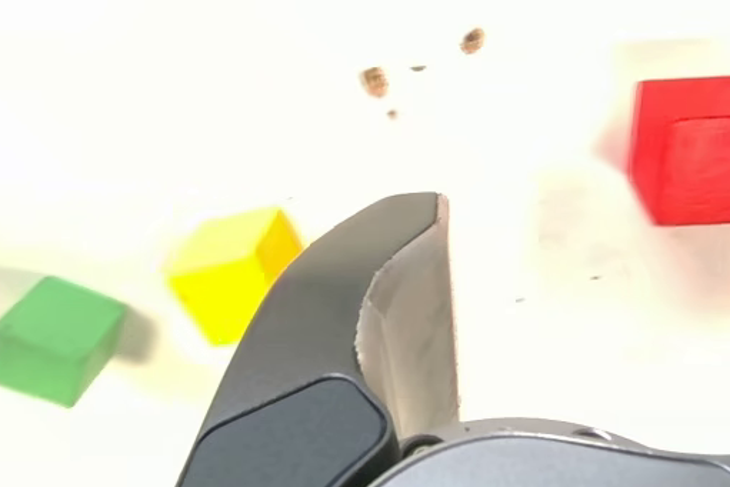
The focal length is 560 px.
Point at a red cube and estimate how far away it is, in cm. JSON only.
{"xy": [707, 149], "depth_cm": 17.2}
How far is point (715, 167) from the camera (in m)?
0.18
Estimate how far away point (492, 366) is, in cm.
29.2
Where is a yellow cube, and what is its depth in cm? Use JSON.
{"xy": [232, 270], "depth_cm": 21.7}
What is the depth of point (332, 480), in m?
0.06
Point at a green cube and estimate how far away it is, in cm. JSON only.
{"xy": [55, 339], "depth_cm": 24.9}
